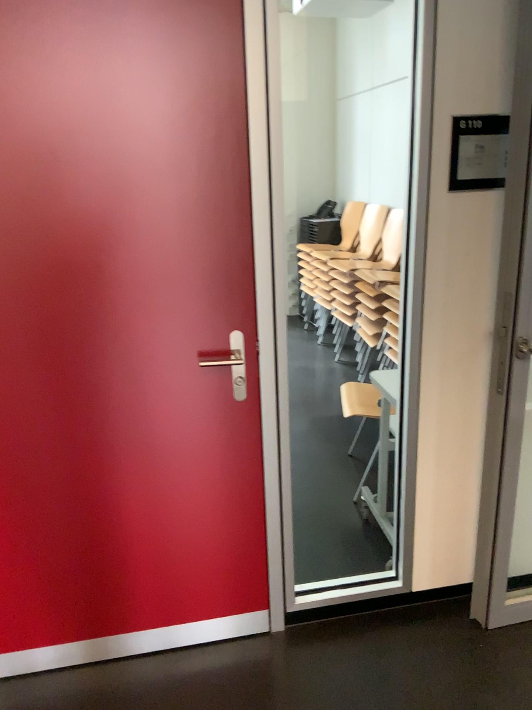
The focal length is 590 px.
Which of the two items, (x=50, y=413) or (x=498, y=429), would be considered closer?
(x=50, y=413)

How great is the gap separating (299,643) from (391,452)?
2.43 feet

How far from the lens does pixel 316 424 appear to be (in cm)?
367

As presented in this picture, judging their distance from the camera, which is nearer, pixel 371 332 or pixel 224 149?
pixel 224 149

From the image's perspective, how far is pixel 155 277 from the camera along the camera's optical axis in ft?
5.53

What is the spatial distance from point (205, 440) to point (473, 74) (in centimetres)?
134

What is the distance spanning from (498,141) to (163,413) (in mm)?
1288

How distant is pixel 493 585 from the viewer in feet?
6.69

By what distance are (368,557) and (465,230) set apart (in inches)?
55.6

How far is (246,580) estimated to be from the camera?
2.06 meters

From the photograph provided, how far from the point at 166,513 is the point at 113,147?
1.12 meters

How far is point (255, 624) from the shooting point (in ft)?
6.90

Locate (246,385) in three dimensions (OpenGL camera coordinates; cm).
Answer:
(-6, -12, -184)

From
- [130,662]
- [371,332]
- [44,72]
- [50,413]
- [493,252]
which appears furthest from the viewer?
[371,332]

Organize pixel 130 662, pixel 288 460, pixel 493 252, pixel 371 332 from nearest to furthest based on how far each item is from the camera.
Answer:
pixel 493 252, pixel 130 662, pixel 288 460, pixel 371 332

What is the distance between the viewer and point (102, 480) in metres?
1.84

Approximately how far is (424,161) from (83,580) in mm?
1683

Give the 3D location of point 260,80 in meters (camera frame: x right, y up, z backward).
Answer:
(-0.01, 0.71, -1.58)

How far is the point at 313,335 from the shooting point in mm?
3639

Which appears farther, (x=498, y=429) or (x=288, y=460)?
(x=288, y=460)

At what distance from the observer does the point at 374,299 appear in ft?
12.0

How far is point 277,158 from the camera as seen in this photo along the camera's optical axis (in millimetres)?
1680

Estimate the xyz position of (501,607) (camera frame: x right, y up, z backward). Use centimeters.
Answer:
(83, -91, -207)
